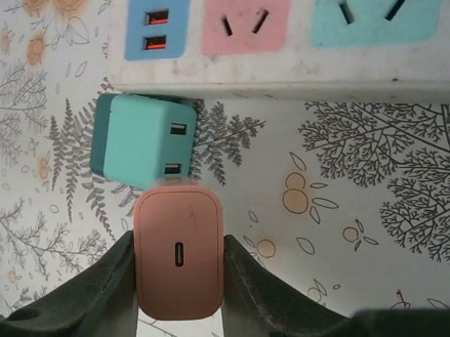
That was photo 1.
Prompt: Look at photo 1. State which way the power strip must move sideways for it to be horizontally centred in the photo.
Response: left

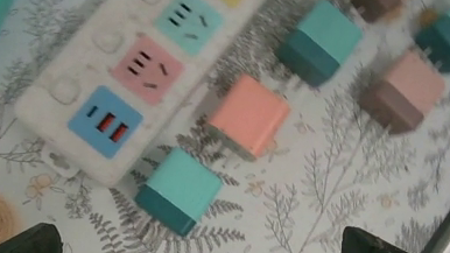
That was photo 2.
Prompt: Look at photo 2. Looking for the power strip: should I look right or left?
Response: left

